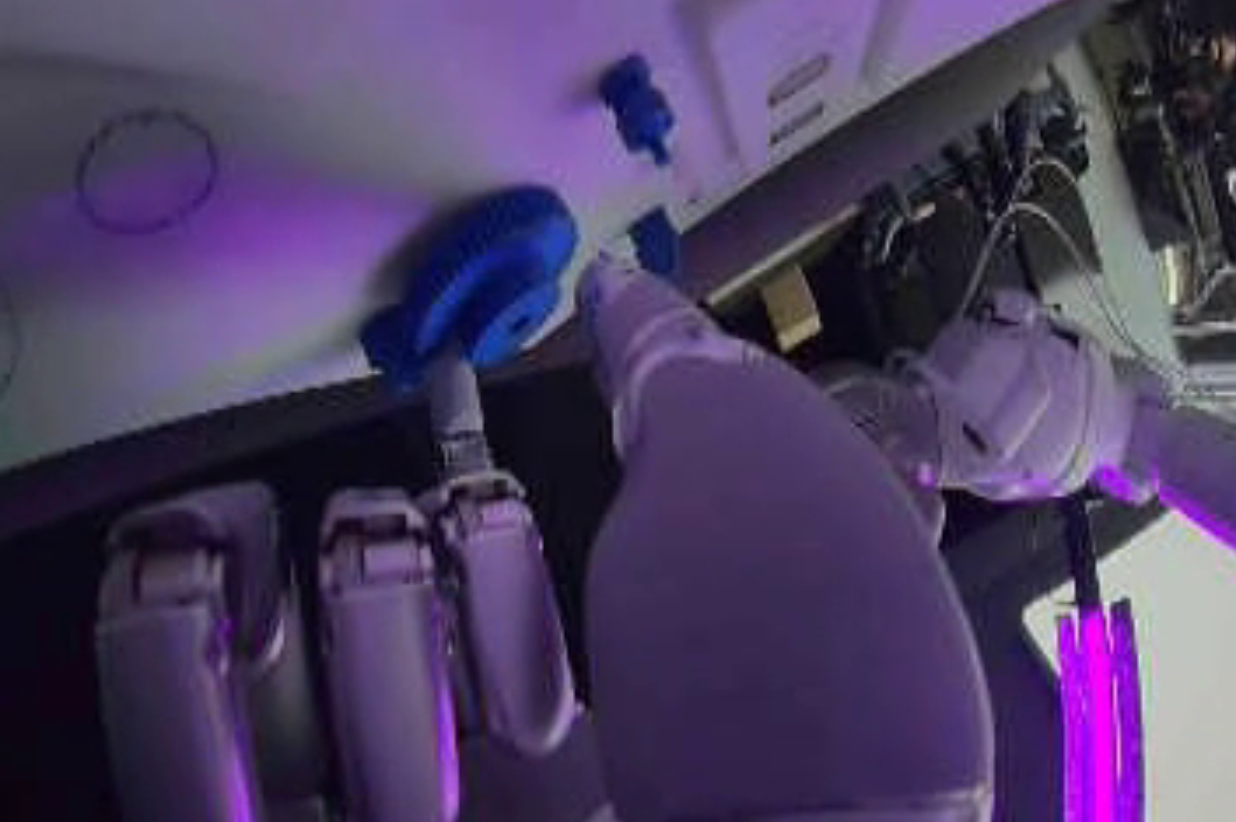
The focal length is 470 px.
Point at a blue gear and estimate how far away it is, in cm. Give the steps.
Position in the image: (484, 285)
Opposite edges: (394, 384), (561, 199)
Span in pixels = sqrt((561 - 394)^2 + (384 - 199)^2) = 249 px
Physical span: about 7.1 cm
Depth = focal length * physical span / span in pixels = 470 * 7.1 / 249 = 13.4 cm
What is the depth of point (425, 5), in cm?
5.9
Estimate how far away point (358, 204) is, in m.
0.093
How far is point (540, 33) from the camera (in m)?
0.077
